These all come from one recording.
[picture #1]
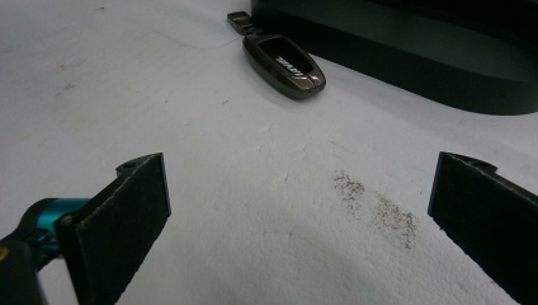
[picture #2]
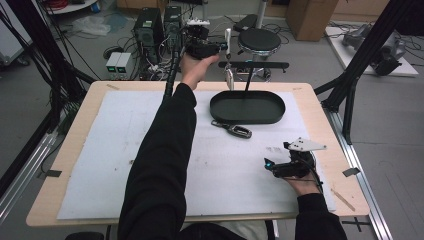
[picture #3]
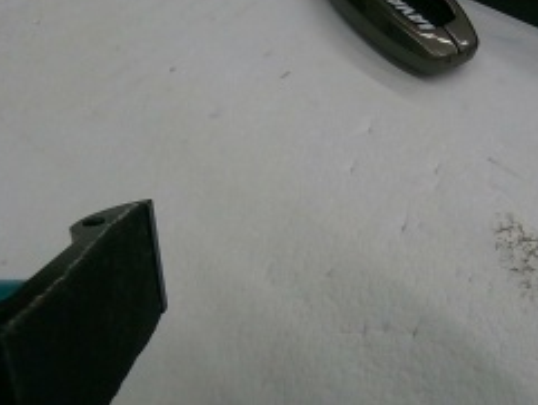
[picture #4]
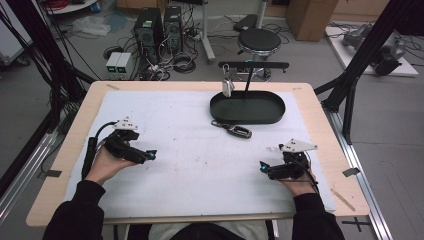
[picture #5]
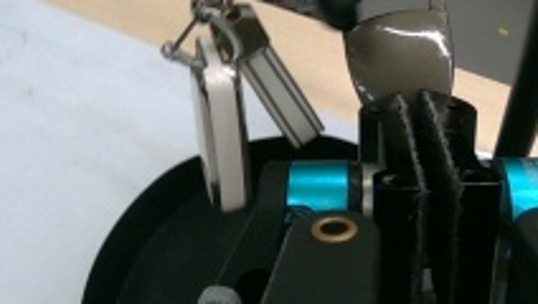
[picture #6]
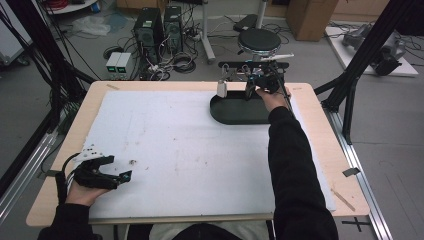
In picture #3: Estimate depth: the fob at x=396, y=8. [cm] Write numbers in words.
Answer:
eighteen centimetres
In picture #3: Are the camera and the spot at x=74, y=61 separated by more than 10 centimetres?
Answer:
yep
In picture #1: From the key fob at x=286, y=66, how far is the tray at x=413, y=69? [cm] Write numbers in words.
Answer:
nine centimetres
